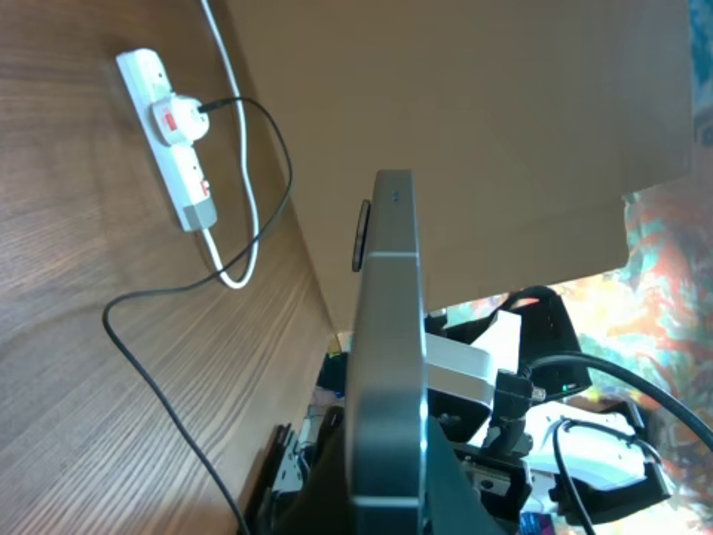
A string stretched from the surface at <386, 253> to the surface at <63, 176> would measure 422 mm.
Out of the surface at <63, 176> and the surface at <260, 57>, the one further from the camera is the surface at <260, 57>.
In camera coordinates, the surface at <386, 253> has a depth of 91 mm.
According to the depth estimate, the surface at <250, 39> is 892 mm from the camera.
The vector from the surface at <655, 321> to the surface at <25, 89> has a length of 2825 mm.
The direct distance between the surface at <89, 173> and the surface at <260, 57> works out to 544 mm.
